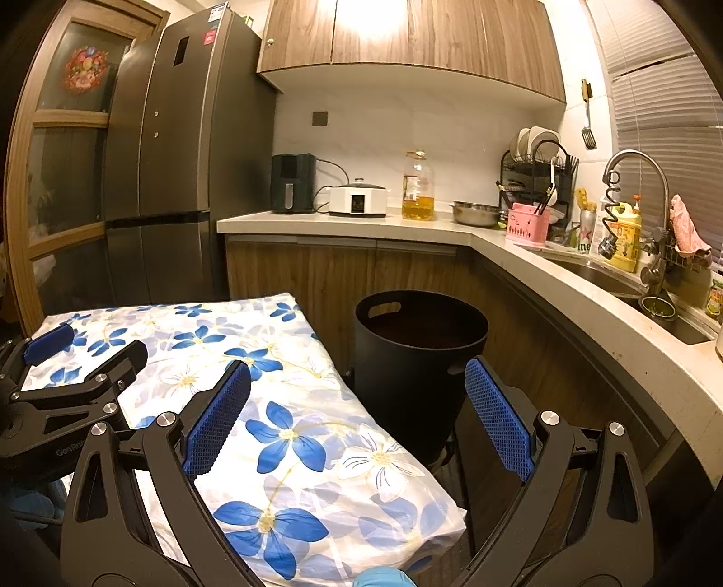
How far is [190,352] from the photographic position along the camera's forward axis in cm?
38.5

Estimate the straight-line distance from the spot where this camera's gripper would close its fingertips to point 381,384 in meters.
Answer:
0.278

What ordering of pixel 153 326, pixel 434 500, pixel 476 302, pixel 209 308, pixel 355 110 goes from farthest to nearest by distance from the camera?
1. pixel 355 110
2. pixel 476 302
3. pixel 209 308
4. pixel 153 326
5. pixel 434 500

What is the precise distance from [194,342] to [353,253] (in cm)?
67.2

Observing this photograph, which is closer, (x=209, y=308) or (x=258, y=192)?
(x=209, y=308)

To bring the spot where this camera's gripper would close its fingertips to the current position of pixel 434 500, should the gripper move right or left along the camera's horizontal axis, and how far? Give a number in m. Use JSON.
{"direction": "right", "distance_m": 0.074}

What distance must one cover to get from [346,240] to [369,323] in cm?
51.9

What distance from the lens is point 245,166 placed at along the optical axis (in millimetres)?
1135

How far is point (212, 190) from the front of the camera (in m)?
0.919

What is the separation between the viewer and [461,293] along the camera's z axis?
1.001m

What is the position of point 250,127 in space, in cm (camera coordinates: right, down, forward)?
(-52.1, -77.2, 109.5)

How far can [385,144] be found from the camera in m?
1.350

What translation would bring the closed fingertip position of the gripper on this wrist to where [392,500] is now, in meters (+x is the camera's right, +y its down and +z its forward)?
(0.033, 0.170, 0.076)

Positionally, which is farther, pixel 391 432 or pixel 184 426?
pixel 391 432

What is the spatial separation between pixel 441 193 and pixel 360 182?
47.9cm

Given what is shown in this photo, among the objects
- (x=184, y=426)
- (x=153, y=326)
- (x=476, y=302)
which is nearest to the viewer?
(x=184, y=426)

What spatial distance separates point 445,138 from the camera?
130.1cm

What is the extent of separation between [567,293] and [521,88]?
1166 millimetres

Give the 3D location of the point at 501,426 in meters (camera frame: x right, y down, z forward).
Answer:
(0.051, 0.050, 0.080)

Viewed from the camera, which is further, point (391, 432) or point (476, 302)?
point (476, 302)

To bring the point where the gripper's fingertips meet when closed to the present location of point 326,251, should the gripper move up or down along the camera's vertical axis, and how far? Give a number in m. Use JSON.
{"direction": "up", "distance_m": 0.166}

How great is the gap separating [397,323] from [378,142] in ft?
3.839

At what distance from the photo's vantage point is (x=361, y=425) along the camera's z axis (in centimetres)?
30.4

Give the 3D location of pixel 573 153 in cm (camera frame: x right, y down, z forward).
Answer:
(101.8, -63.4, 88.4)

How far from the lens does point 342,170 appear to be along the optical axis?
140.6cm

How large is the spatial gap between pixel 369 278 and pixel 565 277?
0.708 meters

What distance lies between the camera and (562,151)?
0.911m
